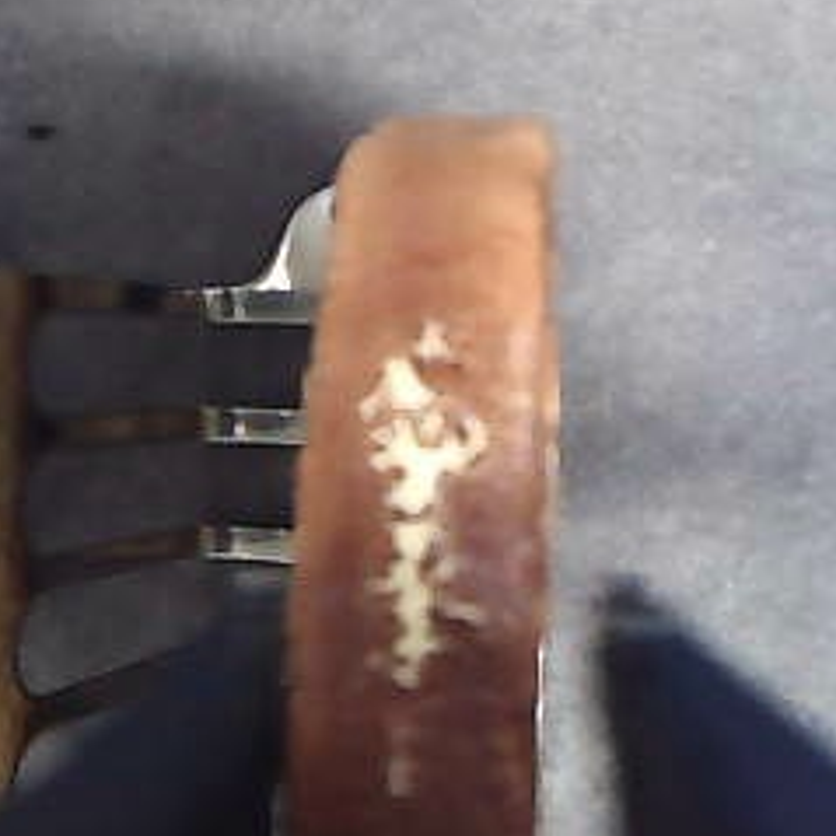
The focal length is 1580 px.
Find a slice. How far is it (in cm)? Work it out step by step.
Location: (431, 393)
Edge pixels: (291, 629), (539, 639)
Size in pixels = √((539 − 291)² + (639 − 629)²) = 248 px
Real size ≈ 1.7 cm
Distance from the camera = focal length × real size / size in pixels = 1580 × 1.7 / 248 = 10.8 cm
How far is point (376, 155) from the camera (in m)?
0.122
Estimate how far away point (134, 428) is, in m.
0.255
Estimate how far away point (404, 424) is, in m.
0.106
